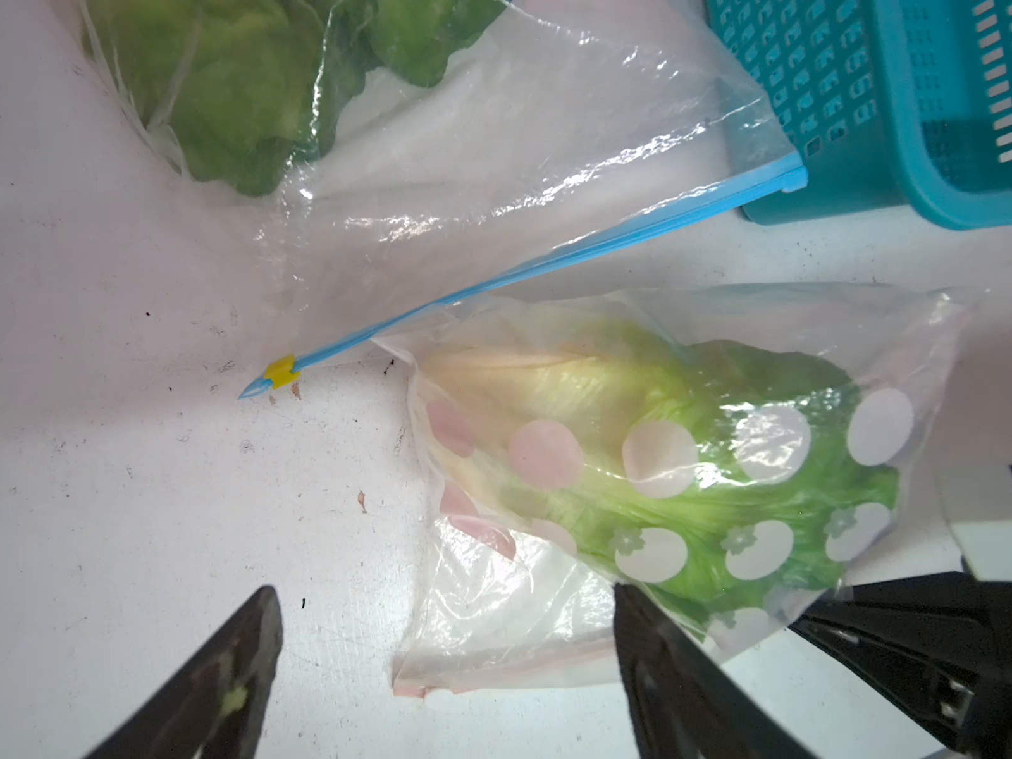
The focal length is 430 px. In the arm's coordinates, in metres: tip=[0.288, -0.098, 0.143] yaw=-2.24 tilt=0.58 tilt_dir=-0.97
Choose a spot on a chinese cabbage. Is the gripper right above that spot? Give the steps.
Chinese cabbage: at (592, 388)
Spot straight below the gripper: (397, 497)
Gap right in the image: about 0.060 m
Gap up in the image: about 0.049 m
Image right, in the arm's axes = (cos(yaw), sin(yaw)) = (cos(-2.24), sin(-2.24)) = (-0.620, -0.784)
Image up, in the arm's axes = (-sin(yaw), cos(yaw)) = (0.784, -0.620)
Move = gap right * image right + gap up * image up = 0.060 * (-0.620, -0.784) + 0.049 * (0.784, -0.620) = (0.001, -0.077) m
Target = tip + move = (0.288, -0.098) + (0.001, -0.077) = (0.289, -0.175) m
Length of the move = sqrt(0.001^2 + (-0.077)^2) = 0.077 m
Lined up (within 0.02 m)? 0.077 >= 0.02, so no
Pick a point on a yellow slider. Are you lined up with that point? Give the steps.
Yellow slider: at (283, 377)
Spot straight below the gripper: (397, 497)
Gap right in the image: about -0.057 m
Gap up in the image: about 0.057 m
Image right, in the arm's axes = (cos(yaw), sin(yaw)) = (cos(-2.24), sin(-2.24)) = (-0.620, -0.784)
Image up, in the arm's axes = (-sin(yaw), cos(yaw)) = (0.784, -0.620)
Move = gap right * image right + gap up * image up = -0.057 * (-0.620, -0.784) + 0.057 * (0.784, -0.620) = (0.080, 0.009) m
Target = tip + move = (0.288, -0.098) + (0.080, 0.009) = (0.368, -0.089) m
Length of the move = sqrt(0.080^2 + 0.009^2) = 0.081 m
Lined up (within 0.02 m)? 0.081 >= 0.02, so no
